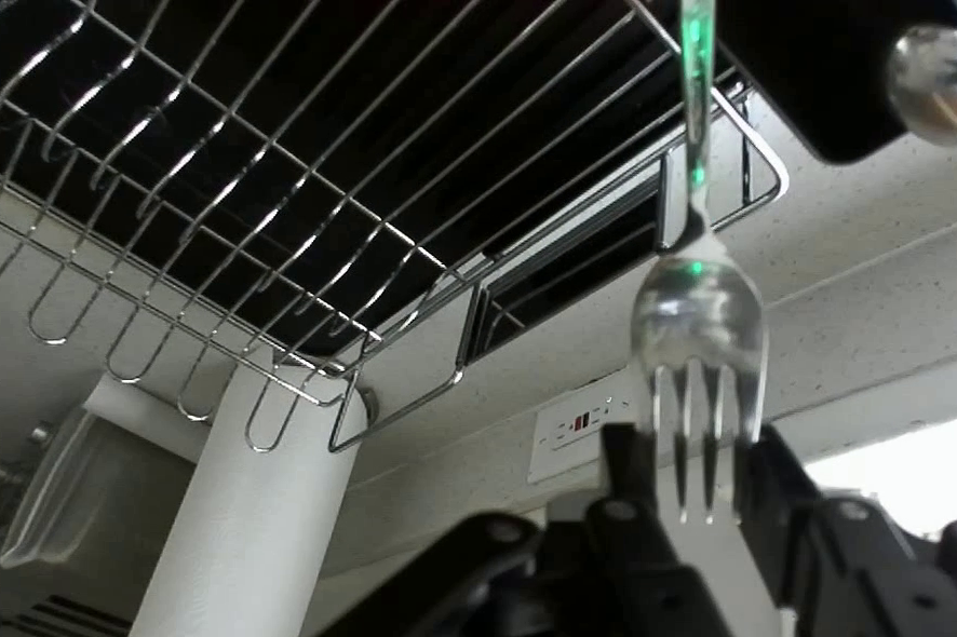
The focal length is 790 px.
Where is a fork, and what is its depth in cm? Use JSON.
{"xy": [697, 303], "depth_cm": 15.4}
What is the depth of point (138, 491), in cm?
84.7
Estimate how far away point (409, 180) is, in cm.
44.2
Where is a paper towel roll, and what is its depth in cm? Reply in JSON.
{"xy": [217, 624], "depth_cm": 60.4}
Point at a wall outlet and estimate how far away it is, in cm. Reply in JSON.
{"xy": [592, 406], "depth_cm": 68.5}
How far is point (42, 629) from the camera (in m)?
0.92
